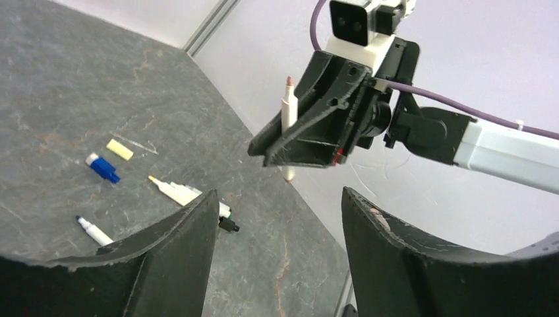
**Sideways move to line up with the white pen at (93, 231), please.**
left by 17.8 cm

**Please report the distance between the lens and the white pen at (93, 231).**
approx. 26.7 cm

